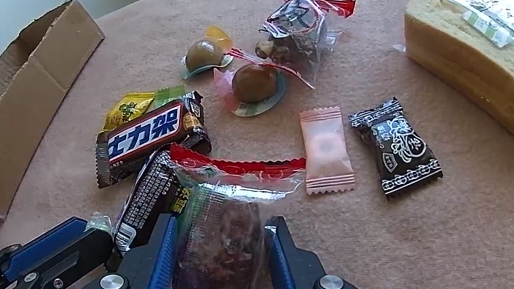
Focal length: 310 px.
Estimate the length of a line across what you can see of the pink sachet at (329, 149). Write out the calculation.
Real size ≈ 2.0 cm
Edges: (305, 152), (346, 148)
Apparent size = √((346 - 305)² + (152 - 148)²) = 41 px
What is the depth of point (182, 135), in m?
0.167
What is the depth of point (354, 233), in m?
0.114
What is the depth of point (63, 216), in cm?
19.2
